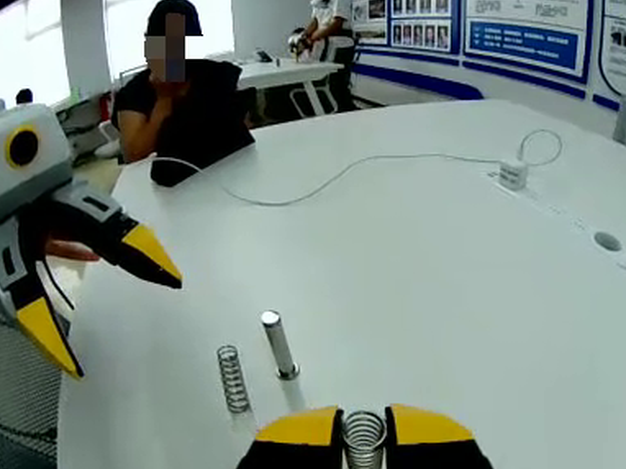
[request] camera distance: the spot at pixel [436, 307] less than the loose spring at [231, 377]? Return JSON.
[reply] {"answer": false}
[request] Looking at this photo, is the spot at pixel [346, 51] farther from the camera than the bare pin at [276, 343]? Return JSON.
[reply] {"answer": true}
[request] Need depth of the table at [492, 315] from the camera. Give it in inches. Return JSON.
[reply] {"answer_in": 9.9}
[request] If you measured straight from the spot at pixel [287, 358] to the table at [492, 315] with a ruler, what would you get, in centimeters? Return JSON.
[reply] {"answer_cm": 16.8}
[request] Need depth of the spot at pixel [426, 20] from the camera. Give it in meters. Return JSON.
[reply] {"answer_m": 2.674}
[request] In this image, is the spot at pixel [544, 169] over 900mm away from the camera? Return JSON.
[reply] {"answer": false}
